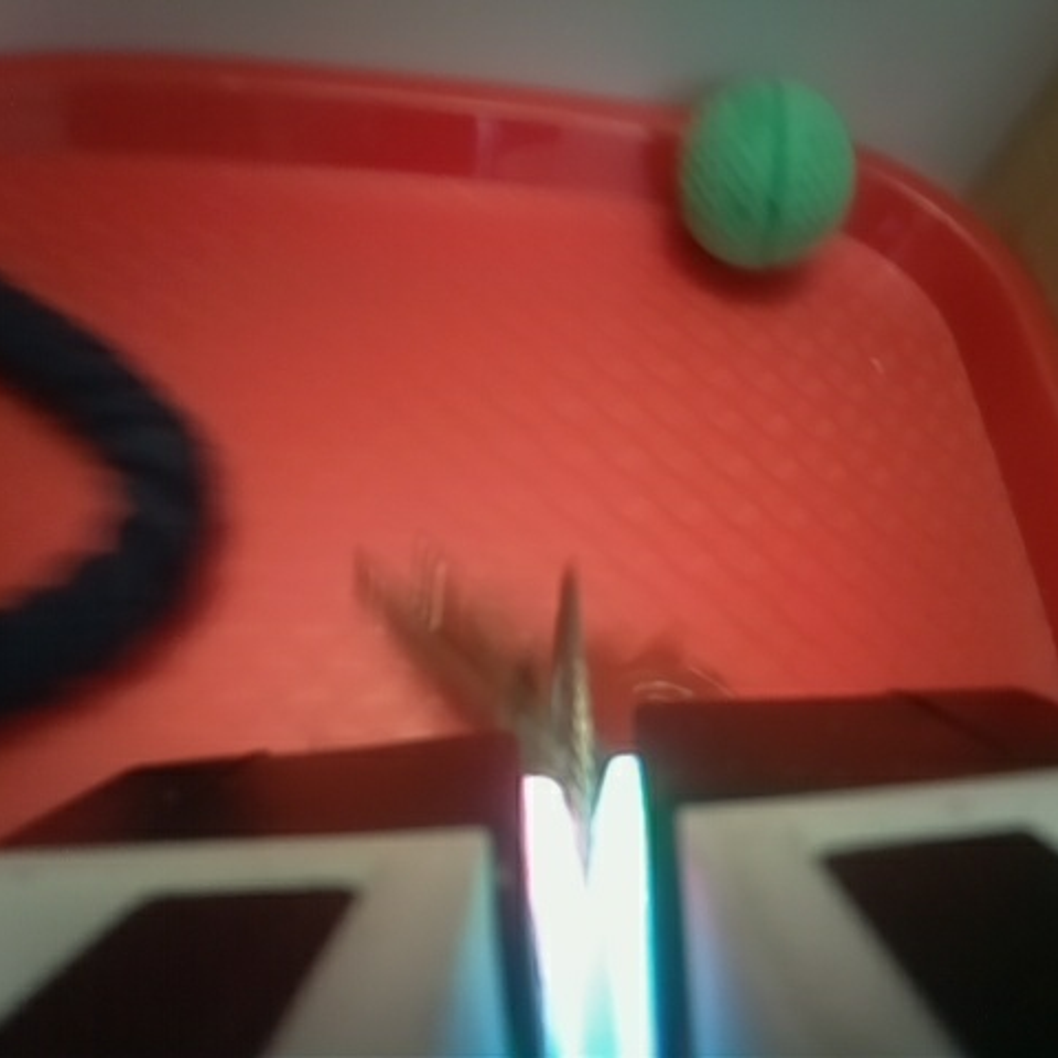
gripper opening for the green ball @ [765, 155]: 0.040 metres.
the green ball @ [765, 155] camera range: 0.157 metres.
